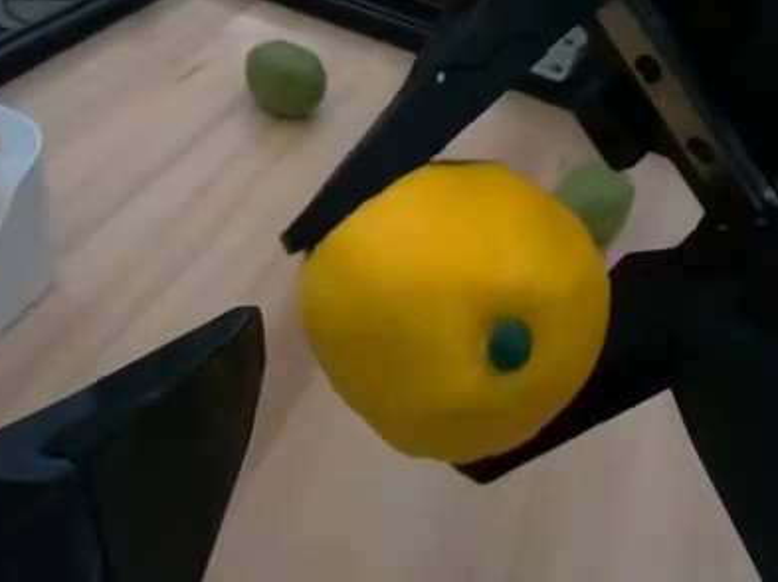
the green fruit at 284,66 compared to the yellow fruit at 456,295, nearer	the yellow fruit
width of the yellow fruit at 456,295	4.6 centimeters
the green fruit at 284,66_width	5.2 centimeters
